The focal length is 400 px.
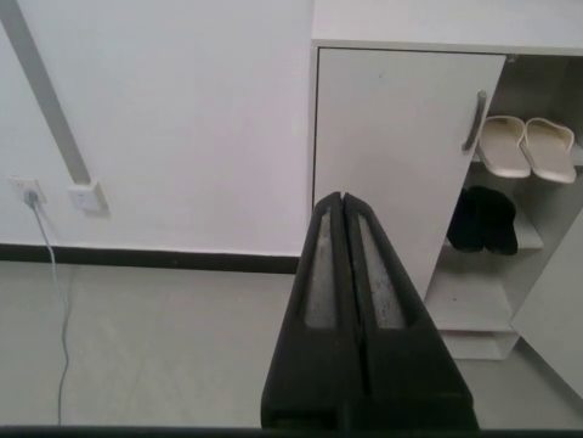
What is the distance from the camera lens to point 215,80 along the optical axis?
86.0 cm

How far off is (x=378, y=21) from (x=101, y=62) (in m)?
0.605

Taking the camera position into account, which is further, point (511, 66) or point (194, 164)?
point (194, 164)

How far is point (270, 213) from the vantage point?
3.613ft

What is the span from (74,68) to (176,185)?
34.2cm

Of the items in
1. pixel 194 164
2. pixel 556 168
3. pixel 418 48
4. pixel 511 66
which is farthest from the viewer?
pixel 194 164

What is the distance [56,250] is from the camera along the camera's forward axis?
1.255 meters

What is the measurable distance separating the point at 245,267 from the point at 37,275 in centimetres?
65.5

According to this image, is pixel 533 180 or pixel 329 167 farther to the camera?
pixel 533 180

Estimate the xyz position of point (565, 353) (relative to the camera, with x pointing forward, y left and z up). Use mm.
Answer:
(796, -578, -284)

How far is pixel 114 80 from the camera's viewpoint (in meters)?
0.879

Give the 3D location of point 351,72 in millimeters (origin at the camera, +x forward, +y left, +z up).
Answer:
(532, -82, 197)

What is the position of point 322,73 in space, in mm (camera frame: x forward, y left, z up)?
(534, -42, 195)

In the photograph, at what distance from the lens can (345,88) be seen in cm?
54.8

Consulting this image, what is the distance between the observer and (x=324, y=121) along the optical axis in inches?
22.86

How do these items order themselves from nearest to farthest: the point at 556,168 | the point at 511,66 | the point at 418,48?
the point at 418,48, the point at 556,168, the point at 511,66

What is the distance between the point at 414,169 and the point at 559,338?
20.64 inches

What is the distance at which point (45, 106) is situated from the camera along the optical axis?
916mm

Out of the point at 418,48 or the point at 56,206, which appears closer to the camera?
the point at 418,48

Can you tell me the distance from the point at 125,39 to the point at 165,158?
0.283m

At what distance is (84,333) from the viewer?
111.6 centimetres

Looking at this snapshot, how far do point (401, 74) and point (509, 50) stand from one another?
0.458ft

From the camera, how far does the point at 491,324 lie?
0.941 meters
